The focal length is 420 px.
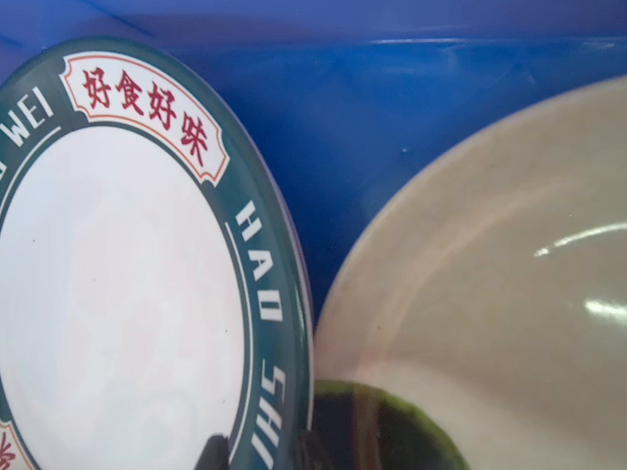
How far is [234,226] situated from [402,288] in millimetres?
46

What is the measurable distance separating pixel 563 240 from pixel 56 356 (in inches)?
6.82

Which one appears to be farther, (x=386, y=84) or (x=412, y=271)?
(x=386, y=84)

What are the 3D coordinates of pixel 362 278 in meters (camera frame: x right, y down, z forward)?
(0.011, 0.010, 0.106)

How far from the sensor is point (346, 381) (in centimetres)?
11.3

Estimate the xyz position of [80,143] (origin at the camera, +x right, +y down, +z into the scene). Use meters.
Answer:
(-0.086, -0.032, 0.141)

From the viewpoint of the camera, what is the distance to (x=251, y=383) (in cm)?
11.4

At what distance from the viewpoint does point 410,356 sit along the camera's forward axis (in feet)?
0.364

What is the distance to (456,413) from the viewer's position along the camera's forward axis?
11.3 centimetres

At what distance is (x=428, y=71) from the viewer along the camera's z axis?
0.408 feet

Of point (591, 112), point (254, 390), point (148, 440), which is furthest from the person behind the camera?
point (148, 440)

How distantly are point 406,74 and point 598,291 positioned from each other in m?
0.071

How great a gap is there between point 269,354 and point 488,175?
0.066m

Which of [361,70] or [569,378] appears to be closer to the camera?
[569,378]

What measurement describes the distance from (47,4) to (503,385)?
173 millimetres

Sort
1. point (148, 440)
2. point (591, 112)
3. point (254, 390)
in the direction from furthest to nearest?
point (148, 440) → point (254, 390) → point (591, 112)

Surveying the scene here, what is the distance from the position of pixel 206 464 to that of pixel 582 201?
92 mm

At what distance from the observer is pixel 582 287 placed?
0.329ft

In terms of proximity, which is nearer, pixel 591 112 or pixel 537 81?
pixel 591 112

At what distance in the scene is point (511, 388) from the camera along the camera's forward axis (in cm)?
11.0

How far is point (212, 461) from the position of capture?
0.265ft

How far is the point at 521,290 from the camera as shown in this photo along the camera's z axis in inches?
4.06

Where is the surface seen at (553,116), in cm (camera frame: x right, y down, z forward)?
(4.8, -2.3, 9.1)
